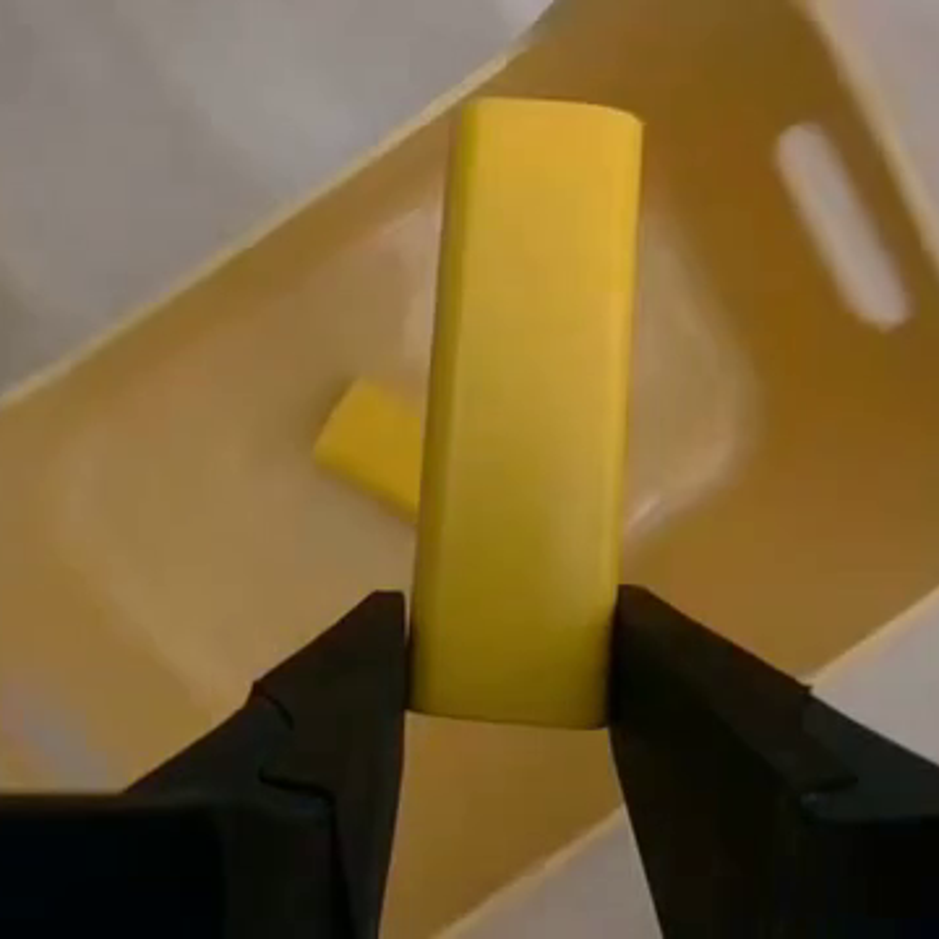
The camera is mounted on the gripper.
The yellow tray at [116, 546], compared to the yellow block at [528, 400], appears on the left side in the image.
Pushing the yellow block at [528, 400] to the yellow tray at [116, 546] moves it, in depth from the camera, farther
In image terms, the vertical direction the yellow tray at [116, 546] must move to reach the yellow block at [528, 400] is up.
